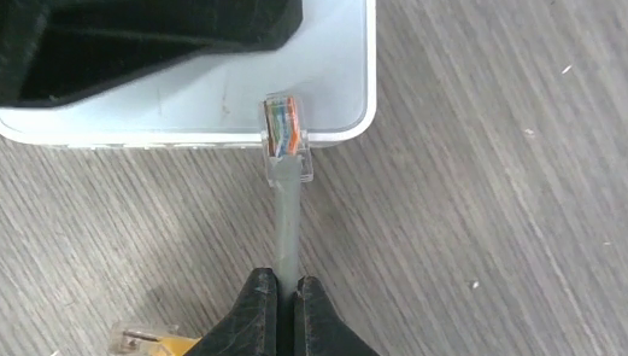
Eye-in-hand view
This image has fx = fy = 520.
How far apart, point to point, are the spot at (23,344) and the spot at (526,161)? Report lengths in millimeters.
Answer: Approximately 171 mm
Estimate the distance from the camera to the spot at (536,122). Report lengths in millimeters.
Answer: Approximately 179 mm
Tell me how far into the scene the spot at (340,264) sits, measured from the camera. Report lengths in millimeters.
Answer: Approximately 168 mm
